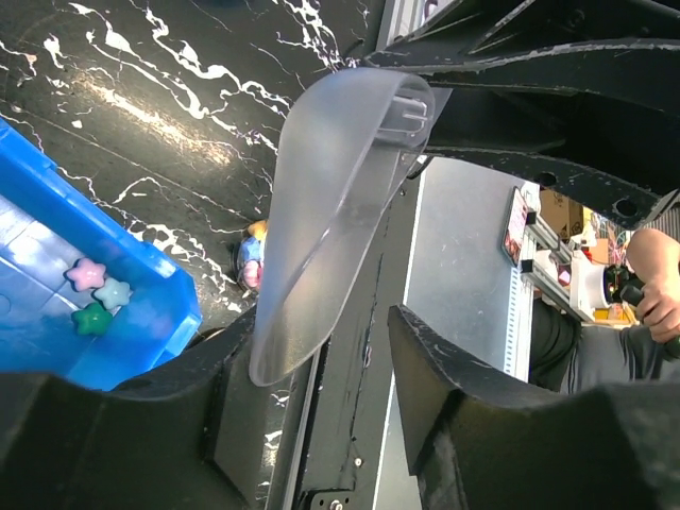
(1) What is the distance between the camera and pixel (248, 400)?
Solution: 10.0 centimeters.
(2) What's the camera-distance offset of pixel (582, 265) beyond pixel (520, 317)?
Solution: 20.0 centimeters.
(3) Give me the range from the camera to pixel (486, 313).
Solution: 74.8 centimeters.
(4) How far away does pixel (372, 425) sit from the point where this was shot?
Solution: 50.8 centimeters.
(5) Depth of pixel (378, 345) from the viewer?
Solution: 52.8 centimeters.
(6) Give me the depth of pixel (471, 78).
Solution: 15.0 centimeters.
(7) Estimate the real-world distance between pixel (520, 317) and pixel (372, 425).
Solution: 48.8 centimeters.
